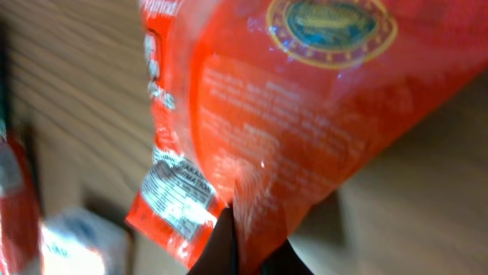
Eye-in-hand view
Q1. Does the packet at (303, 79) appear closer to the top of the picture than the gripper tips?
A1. Yes.

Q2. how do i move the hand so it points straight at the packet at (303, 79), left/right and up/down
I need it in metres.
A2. 0.020 m right, then 0.055 m up.

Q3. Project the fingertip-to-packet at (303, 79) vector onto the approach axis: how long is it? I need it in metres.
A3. 0.006 m.

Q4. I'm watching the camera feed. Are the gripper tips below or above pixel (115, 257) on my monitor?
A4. Above.

